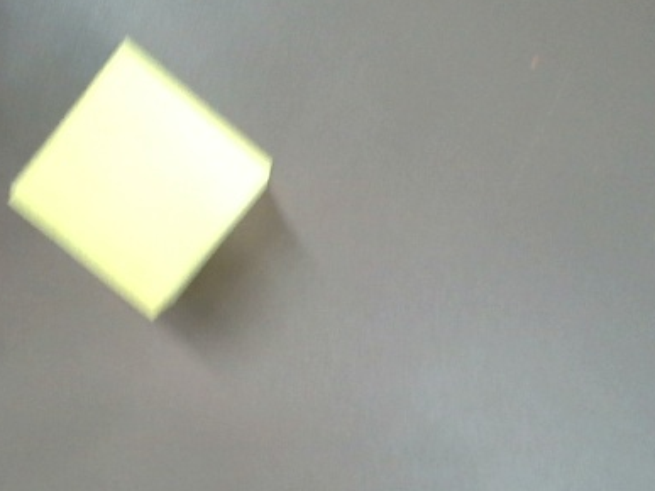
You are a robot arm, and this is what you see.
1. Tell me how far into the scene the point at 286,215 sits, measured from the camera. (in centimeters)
I'd say 27.2 cm.
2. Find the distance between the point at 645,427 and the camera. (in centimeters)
It's about 29.1 cm away.
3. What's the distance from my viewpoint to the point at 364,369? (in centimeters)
Close to 27.6 cm.
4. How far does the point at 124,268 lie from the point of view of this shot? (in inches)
Maybe 8.0 in.
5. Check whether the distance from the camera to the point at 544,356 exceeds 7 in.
yes
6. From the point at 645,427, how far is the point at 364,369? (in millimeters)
They're about 126 mm apart.
